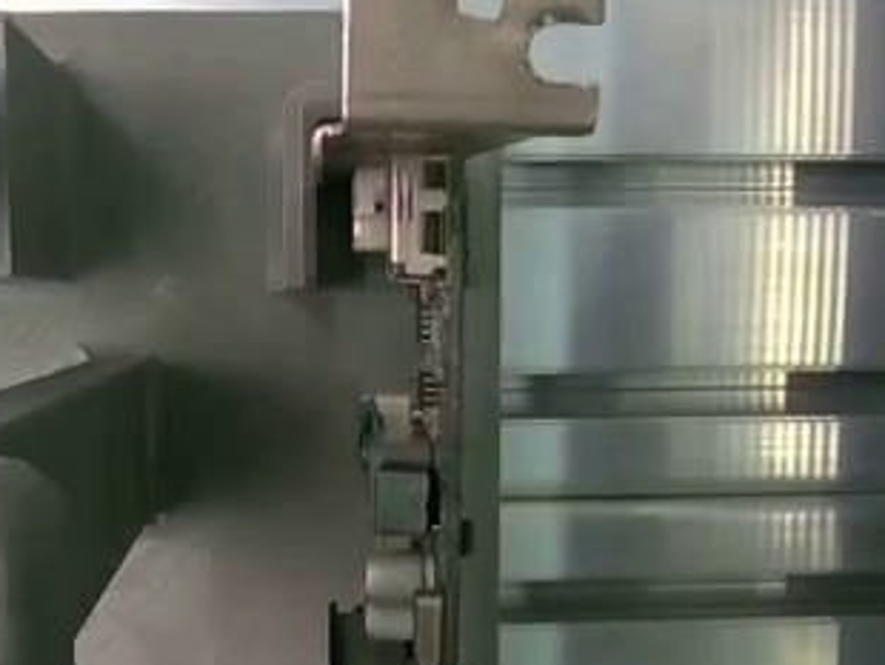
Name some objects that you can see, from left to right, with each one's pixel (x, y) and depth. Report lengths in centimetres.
1. silver metal component: [401, 492], 13.6 cm
2. silver metal component: [403, 595], 13.7 cm
3. silver metal component: [403, 212], 12.7 cm

